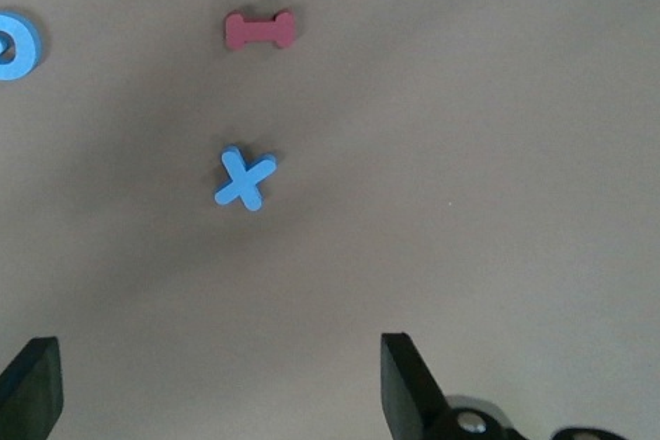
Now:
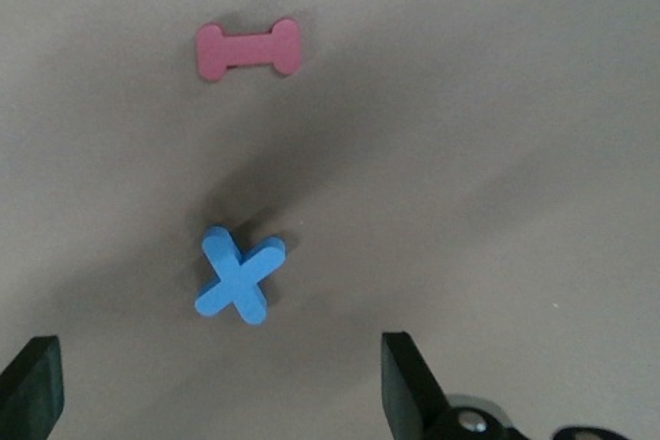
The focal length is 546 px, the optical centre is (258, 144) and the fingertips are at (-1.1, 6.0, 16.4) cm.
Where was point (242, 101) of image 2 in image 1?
[252, 64]
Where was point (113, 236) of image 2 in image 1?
[159, 150]
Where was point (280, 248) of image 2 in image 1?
[272, 161]
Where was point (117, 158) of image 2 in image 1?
[165, 98]
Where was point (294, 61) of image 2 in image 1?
[289, 38]
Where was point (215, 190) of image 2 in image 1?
[231, 121]
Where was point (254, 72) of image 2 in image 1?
[262, 45]
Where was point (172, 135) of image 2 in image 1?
[203, 84]
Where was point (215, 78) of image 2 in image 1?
[236, 48]
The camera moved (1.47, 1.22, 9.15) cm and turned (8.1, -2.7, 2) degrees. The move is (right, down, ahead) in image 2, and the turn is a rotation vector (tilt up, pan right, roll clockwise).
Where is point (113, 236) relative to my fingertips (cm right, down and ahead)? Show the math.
Match in image 1: (159, 150)
Lens distortion: small
With the camera's turn undone = (159, 150) rotated by (-8.1, 2.7, -2) degrees = (186, 231)
Parallax in x = 186 − 113 = 73 px
Pixels from centre = 186 − 258 = -72 px
Depth = (focal length × move right − pixels from centre × move ahead) / parallax = (546 × 1.47 − (-72) × 9.15) / 73 = (802.62 − (-658.8)) / 73 = 1461.42 / 73 = 20.0 cm
Right of the camera = (x − centre x) × depth / focal length = (113 − 258) × 20.0 / 546 = -5.3 cm
Down from the camera = (y − centre y) × depth / focal length = (236 − 144) × 20.0 / 546 = 3.4 cm
Offset = (right, down, depth) − fingertips = (-5.3, 3.4, 20.0) − (-1.1, 6.0, 16.4) = (-4.2, -2.6, 3.6) cm
Between the fingers? no
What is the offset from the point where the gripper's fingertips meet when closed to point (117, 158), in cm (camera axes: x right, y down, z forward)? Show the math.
Match in image 1: (165, 98)
Lens distortion: small
With the camera's turn undone = (165, 98) rotated by (-8.1, 2.7, -2) degrees = (191, 178)
Parallax in x = 191 − 117 = 74 px
Pixels from centre = 191 − 258 = -67 px
Depth = (focal length × move right − pixels from centre × move ahead) / parallax = (546 × 1.47 − (-67) × 9.15) / 74 = (802.62 − (-613.05)) / 74 = 1415.67 / 74 = 19.1 cm
Right of the camera = (x − centre x) × depth / focal length = (117 − 258) × 19.1 / 546 = -4.9 cm
Down from the camera = (y − centre y) × depth / focal length = (158 − 144) × 19.1 / 546 = 0.5 cm
Offset = (right, down, depth) − fingertips = (-4.9, 0.5, 19.1) − (-1.1, 6.0, 16.4) = (-3.8, -5.5, 2.7) cm
Between the fingers? no
